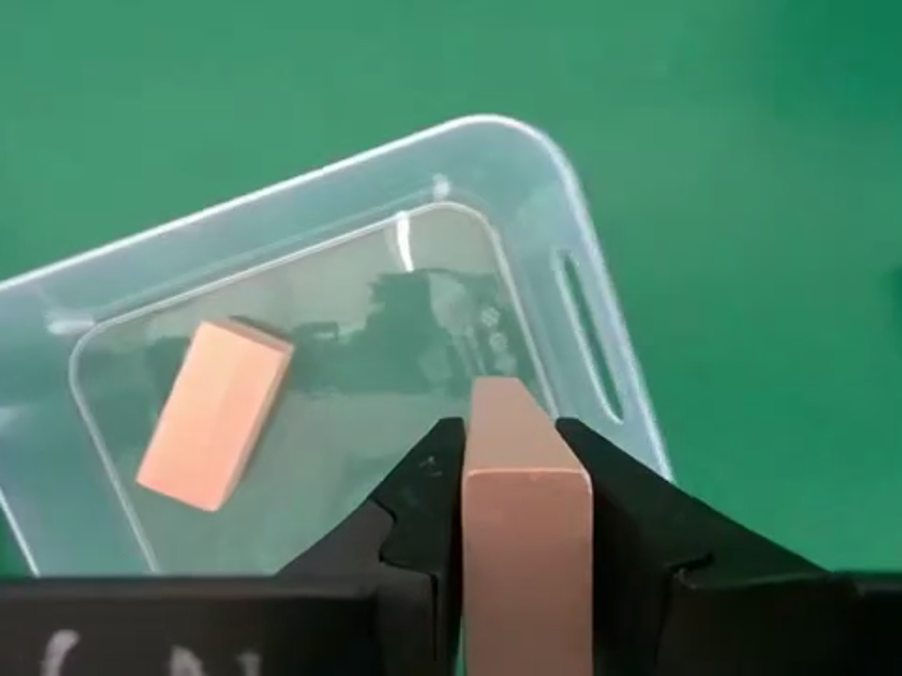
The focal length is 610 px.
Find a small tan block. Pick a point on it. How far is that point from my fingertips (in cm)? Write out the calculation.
Where the fingertips would meet: at (504, 451), depth ≈ 11.0 cm
Small tan block: at (237, 359), depth ≈ 20.7 cm
Ahead = object depth − fingertip depth = 20.7 − 11.0 = 9.7 cm
Right of the fingertips ≈ -8.2 cm
Down from the fingertips ≈ -1.4 cm
Straight-line distance = √(ahead² + right² + down²) = √(9.7² + (-8.2)² + (-1.4)²) = 12.8 cm
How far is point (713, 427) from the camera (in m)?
0.259
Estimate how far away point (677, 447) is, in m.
0.259
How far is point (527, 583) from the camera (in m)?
0.070
